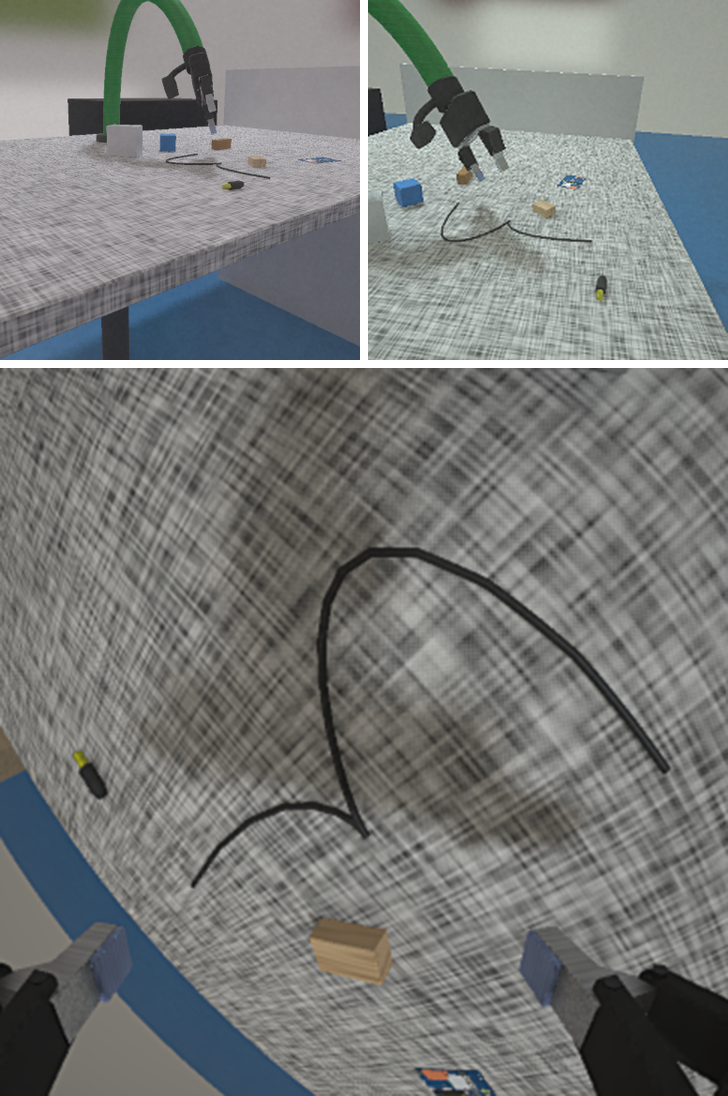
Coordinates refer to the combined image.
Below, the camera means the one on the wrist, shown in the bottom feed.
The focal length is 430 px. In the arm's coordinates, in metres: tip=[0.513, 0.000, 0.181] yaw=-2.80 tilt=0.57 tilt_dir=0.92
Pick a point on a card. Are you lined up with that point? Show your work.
Card: pixel (465, 1093)
Going straight down, the gripper lands at: (425, 809)
Error right in the image ~ 0.073 m
Error up in the image ~ -0.235 m
Image right, in the arm's axes = (cos(yaw), sin(yaw)) = (cos(-2.80), sin(-2.80)) = (-0.942, -0.335)
Image up, in the arm's axes = (-sin(yaw), cos(yaw)) = (0.335, -0.942)
Move = error right * image right + error up * image up = 0.073 * (-0.942, -0.335) + (-0.235) * (0.335, -0.942) = (-0.147, 0.197) m
New position = tip + move = (0.513, 0.000) + (-0.147, 0.197) = (0.366, 0.197) m
Distance to move = sqrt((-0.147)**2 + 0.197**2) = 0.246 m
Lined up (within 0.02 m)? 0.246 >= 0.02, so no
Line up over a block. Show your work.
Block: pixel (351, 950)
Going straight down, the gripper lands at: (425, 809)
Error right in the image ~ -0.022 m
Error up in the image ~ -0.081 m
Image right, in the arm's axes = (cos(yaw), sin(yaw)) = (cos(-2.80), sin(-2.80)) = (-0.942, -0.335)
Image up, in the arm's axes = (-sin(yaw), cos(yaw)) = (0.335, -0.942)
Move = error right * image right + error up * image up = -0.022 * (-0.942, -0.335) + (-0.081) * (0.335, -0.942) = (-0.006, 0.084) m
New position = tip + move = (0.513, 0.000) + (-0.006, 0.084) = (0.507, 0.084) m
Distance to move = sqrt((-0.006)**2 + 0.084**2) = 0.084 m
Lined up before the move (within 0.02 m)? 0.084 >= 0.02, so no
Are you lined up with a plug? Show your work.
Plug: pixel (89, 775)
Going straight down, the gripper lands at: (425, 809)
Error right in the image ~ -0.236 m
Error up in the image ~ -0.043 m (measured parallel to the ground, though from here the point appears above the landing spot)
Image right, in the arm's axes = (cos(yaw), sin(yaw)) = (cos(-2.80), sin(-2.80)) = (-0.942, -0.335)
Image up, in the arm's axes = (-sin(yaw), cos(yaw)) = (0.335, -0.942)
Move = error right * image right + error up * image up = -0.236 * (-0.942, -0.335) + (-0.043) * (0.335, -0.942) = (0.208, 0.120) m
New position = tip + move = (0.513, 0.000) + (0.208, 0.120) = (0.721, 0.120) m
Distance to move = sqrt(0.208**2 + 0.120**2) = 0.240 m
Lined up (within 0.02 m)? 0.240 >= 0.02, so no
